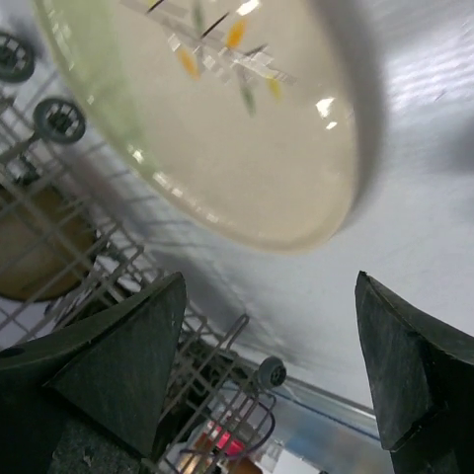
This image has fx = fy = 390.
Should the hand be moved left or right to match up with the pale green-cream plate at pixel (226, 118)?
Left
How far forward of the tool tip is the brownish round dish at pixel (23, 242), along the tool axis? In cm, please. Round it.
Approximately 15 cm
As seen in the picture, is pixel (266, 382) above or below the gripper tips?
Below
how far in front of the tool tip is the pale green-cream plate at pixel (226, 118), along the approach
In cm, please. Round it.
Approximately 10 cm
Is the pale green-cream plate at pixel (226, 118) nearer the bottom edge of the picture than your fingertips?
No
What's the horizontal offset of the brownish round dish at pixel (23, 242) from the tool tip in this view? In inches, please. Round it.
Left: 10 in
